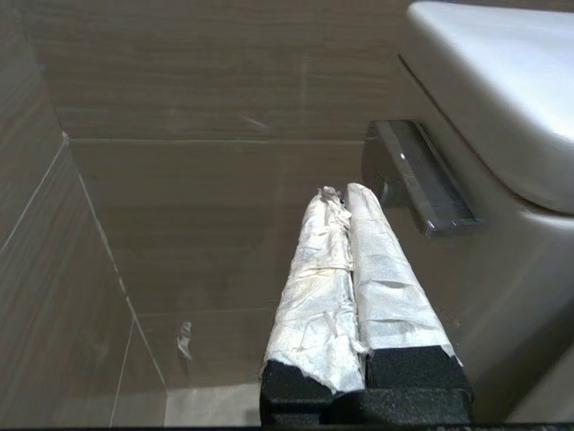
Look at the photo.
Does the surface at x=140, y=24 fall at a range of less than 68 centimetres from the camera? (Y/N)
Y
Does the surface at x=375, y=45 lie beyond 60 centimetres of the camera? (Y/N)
N
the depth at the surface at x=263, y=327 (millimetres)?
Looks like 693 millimetres.
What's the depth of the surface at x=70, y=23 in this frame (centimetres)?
Maybe 40 centimetres.
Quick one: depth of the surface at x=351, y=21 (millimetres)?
Maybe 409 millimetres.
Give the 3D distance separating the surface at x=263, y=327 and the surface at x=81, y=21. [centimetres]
Just about 51 centimetres.
